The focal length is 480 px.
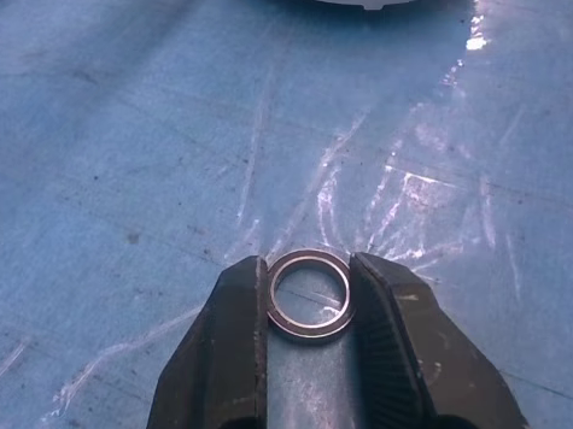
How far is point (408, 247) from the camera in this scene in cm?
11.0

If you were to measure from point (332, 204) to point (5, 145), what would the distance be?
0.095m

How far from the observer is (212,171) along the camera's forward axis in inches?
4.91

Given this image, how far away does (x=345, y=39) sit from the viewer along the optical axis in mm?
158

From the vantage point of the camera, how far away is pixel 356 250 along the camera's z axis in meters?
0.110

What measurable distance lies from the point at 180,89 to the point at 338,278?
79 millimetres

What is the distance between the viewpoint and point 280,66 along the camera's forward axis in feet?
0.493

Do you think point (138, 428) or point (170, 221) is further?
point (170, 221)

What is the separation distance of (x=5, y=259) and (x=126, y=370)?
0.144 feet

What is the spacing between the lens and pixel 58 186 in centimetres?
12.2

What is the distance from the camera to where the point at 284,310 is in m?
0.102

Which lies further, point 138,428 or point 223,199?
point 223,199

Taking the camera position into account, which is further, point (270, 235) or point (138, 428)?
point (270, 235)

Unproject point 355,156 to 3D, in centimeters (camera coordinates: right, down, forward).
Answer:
(1.8, -1.5, 12.8)

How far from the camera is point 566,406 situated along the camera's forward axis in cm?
8.8

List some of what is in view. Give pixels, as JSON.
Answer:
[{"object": "small metal ring", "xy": [311, 293]}]

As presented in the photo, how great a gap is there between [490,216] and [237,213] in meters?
0.060

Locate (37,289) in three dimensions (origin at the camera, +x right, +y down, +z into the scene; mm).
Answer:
(-57, 17, 104)
